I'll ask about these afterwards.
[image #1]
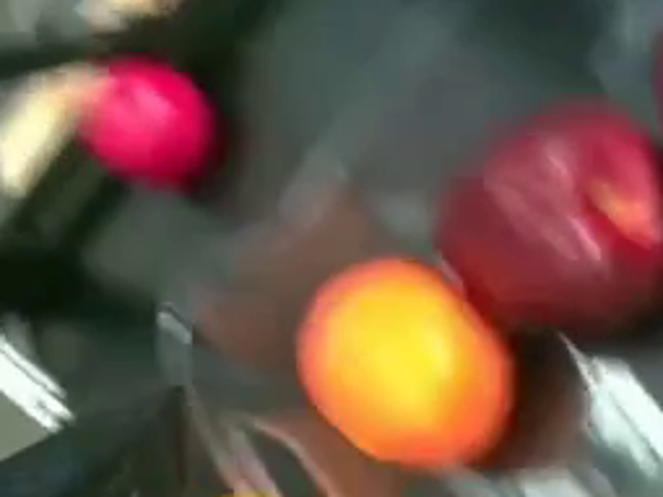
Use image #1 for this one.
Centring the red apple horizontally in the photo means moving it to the left.
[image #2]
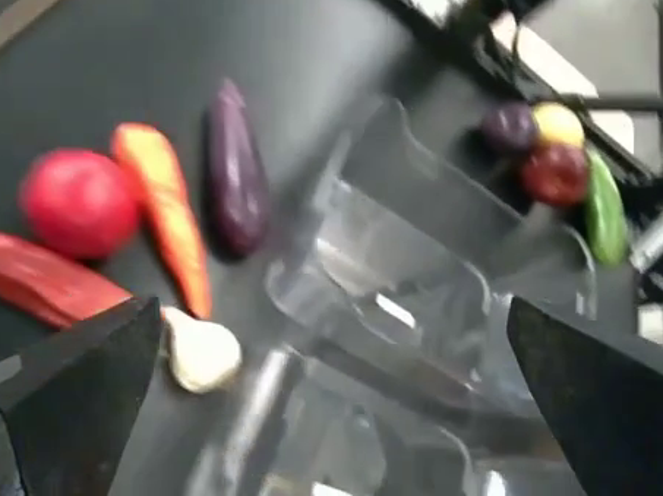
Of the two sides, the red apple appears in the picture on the left.
